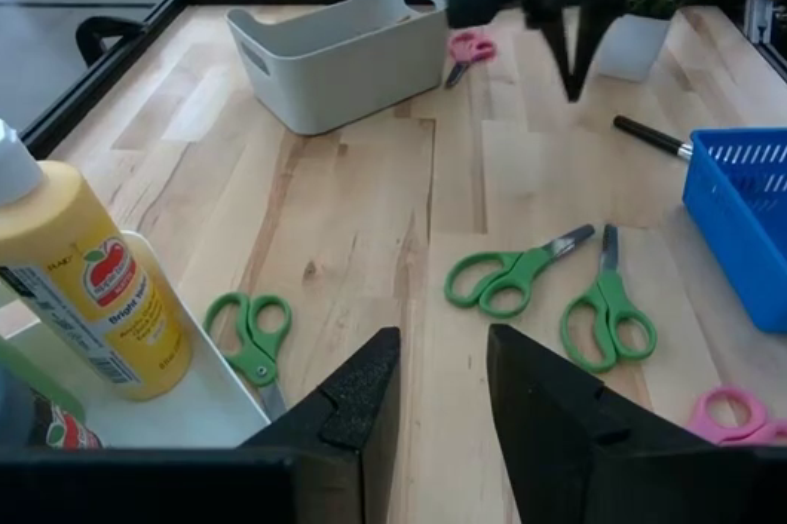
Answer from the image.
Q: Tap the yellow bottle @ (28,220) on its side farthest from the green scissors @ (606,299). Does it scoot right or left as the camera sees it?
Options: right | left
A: right
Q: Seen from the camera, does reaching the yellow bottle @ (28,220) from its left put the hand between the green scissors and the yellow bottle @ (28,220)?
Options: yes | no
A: no
